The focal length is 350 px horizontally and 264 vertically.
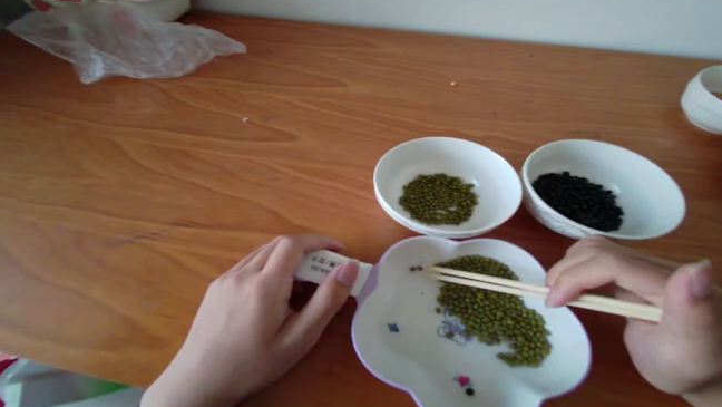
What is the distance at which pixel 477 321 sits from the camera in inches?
10.72

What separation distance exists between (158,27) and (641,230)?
1.970ft

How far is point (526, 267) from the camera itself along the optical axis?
0.896 ft

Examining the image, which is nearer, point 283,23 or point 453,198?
point 453,198

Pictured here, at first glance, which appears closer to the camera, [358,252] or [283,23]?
[358,252]

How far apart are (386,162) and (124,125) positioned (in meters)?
0.31

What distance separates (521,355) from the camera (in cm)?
26.1

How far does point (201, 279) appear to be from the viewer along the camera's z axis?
29.8 centimetres

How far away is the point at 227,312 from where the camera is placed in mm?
231

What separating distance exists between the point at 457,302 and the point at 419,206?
0.335 feet

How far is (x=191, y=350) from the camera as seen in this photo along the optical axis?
236mm

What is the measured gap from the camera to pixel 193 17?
51.6cm

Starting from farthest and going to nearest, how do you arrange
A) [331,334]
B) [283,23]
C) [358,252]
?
[283,23] → [358,252] → [331,334]

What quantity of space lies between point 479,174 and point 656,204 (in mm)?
139

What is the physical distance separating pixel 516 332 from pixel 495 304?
2.5 cm

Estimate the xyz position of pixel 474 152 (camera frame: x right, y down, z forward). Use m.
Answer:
(0.100, -0.059, 0.296)

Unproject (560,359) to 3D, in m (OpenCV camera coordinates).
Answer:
(0.131, 0.132, 0.252)

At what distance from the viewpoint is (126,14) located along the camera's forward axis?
0.41 m

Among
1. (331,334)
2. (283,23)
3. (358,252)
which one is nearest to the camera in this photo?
(331,334)

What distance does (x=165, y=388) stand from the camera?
0.753 feet

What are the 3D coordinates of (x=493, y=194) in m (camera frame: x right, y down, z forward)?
(0.115, -0.012, 0.300)

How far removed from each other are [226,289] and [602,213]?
0.31 metres
